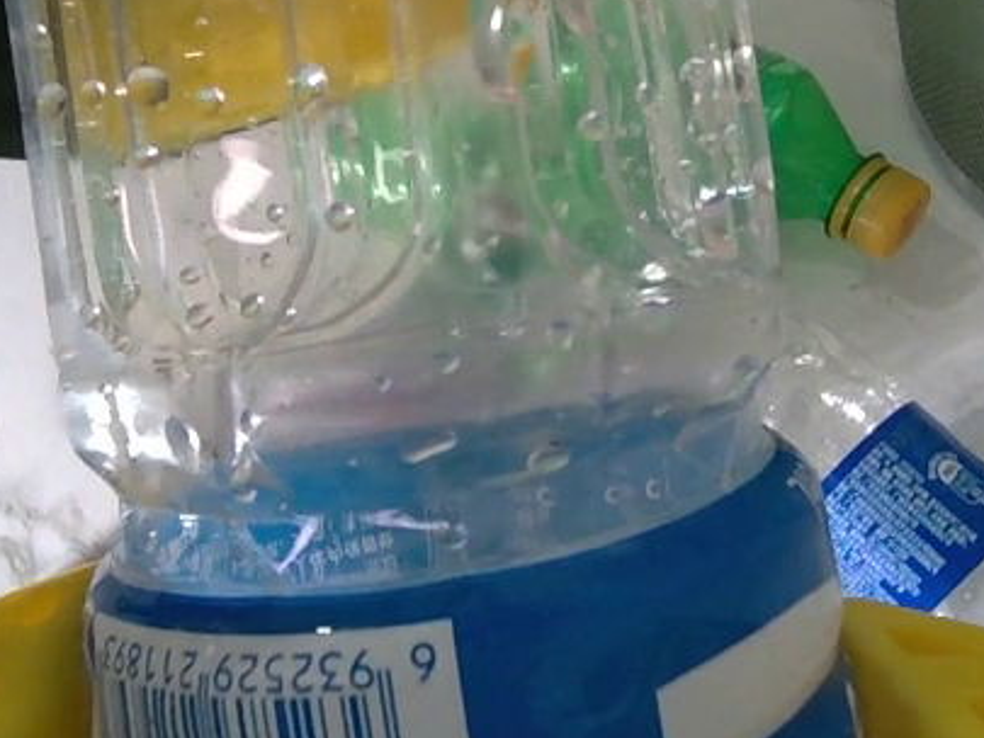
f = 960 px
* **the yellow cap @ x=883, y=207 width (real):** 3 cm
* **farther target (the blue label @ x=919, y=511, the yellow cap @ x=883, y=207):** The yellow cap
